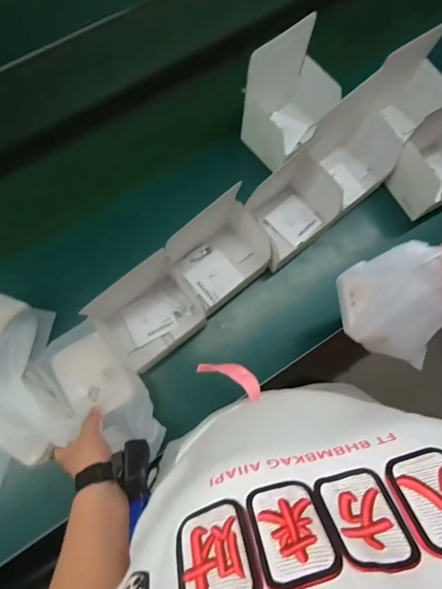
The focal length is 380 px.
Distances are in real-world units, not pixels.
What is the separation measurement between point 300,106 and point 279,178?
0.719 feet

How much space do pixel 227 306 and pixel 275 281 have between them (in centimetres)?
10.6

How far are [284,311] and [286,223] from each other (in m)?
0.167

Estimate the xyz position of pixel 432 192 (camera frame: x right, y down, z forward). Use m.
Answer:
(0.371, -0.179, 0.667)

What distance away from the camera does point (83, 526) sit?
0.439 m

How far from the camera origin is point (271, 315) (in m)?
0.712

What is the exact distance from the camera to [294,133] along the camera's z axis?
76.9cm

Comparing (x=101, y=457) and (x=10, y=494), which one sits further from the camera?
(x=10, y=494)

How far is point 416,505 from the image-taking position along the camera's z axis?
0.209m

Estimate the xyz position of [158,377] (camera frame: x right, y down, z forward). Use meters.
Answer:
(-0.109, 0.145, 0.661)

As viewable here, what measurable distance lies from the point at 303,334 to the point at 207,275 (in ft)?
0.718

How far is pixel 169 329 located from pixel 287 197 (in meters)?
0.341

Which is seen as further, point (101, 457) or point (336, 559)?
point (101, 457)

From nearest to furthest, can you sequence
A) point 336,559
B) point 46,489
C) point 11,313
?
point 336,559, point 11,313, point 46,489

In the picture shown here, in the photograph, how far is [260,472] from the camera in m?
0.239

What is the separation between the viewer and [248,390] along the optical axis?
469 millimetres

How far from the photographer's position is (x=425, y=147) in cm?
79.3

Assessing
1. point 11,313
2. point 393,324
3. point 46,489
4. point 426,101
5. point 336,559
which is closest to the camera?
point 336,559

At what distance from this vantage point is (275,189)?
0.690 m

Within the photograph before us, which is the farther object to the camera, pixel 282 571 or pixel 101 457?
pixel 101 457

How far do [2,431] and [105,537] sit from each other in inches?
7.87

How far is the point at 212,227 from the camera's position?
0.695 meters

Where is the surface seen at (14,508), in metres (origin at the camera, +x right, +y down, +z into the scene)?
(-0.342, 0.354, 0.628)
